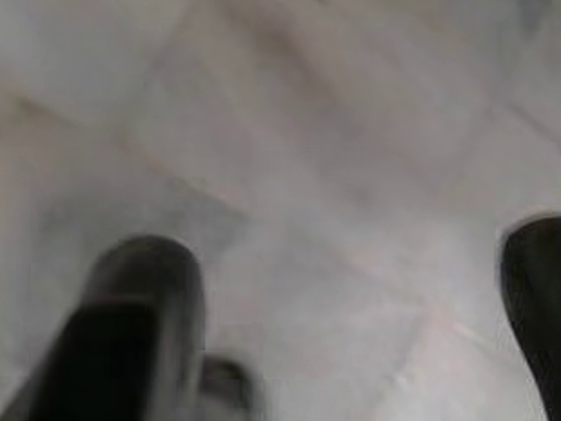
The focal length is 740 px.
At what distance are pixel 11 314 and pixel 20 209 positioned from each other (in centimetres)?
9.3

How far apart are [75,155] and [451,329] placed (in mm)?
364

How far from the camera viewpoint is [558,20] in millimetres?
656

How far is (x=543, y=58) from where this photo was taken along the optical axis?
25.74 inches

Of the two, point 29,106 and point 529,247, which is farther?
point 29,106

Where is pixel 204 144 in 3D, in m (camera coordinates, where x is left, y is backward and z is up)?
(0.068, -0.644, 0.059)

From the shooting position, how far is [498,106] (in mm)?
651

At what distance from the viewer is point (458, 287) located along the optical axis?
25.15 inches

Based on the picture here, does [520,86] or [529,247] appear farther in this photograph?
[520,86]

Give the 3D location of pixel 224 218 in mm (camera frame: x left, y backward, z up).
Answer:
(50, -639, -7)

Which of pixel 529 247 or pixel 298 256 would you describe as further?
pixel 298 256

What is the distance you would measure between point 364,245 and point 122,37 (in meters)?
0.284

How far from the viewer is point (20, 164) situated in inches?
25.19

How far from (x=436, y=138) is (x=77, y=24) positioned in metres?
0.336

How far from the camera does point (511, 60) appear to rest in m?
0.654

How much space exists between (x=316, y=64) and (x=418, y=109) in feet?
0.324

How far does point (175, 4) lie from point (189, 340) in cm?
59.8

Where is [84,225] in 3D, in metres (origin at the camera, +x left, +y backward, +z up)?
(0.173, -0.636, -0.014)

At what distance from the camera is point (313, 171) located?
644 mm

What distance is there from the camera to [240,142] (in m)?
0.645

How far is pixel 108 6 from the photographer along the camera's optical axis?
2.138 feet
